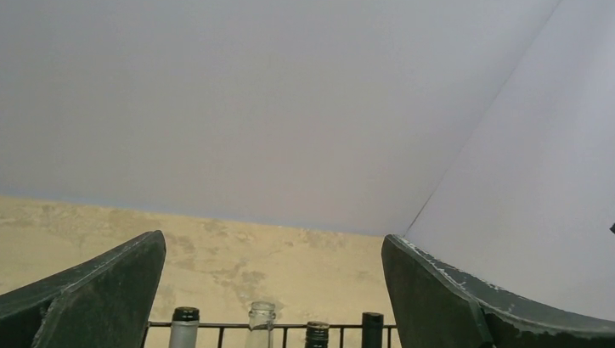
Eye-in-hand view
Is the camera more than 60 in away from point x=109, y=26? no
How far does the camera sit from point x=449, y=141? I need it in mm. roughly 1088 mm
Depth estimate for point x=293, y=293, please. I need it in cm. roughly 81.3 cm
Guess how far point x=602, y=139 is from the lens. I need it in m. roughly 0.806 m
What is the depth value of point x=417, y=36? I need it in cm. roughly 86.5 cm
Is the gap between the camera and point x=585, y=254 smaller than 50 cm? no
